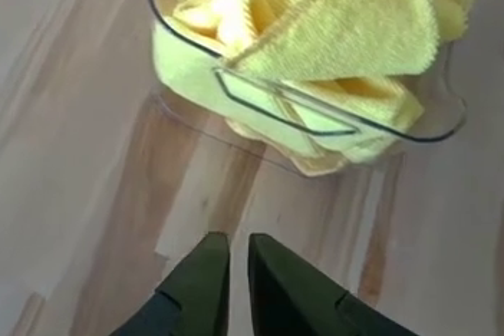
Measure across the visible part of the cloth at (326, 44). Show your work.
True size ~ 12.6 cm
Endpoints: (154, 44), (441, 44)
Size in pixels = 441 - 154 = 287 px
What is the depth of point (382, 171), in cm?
33.2
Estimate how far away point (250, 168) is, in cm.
31.4
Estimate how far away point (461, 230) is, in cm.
33.0
